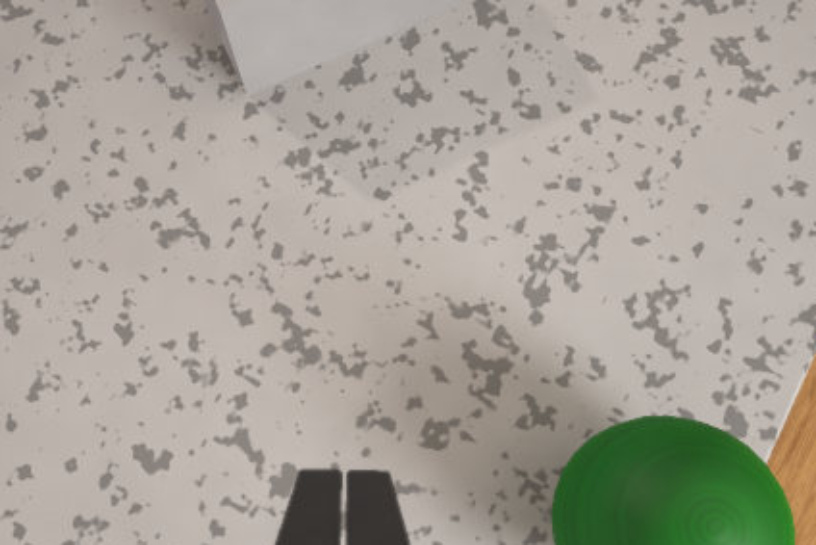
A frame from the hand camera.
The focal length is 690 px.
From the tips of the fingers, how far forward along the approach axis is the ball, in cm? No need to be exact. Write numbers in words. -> six centimetres
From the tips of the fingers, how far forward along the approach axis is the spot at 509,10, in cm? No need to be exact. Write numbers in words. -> twenty-two centimetres
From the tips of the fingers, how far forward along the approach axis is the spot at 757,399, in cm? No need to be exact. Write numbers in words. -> thirteen centimetres
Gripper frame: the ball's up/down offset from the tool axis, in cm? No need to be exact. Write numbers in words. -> four centimetres down
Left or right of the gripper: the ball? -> right
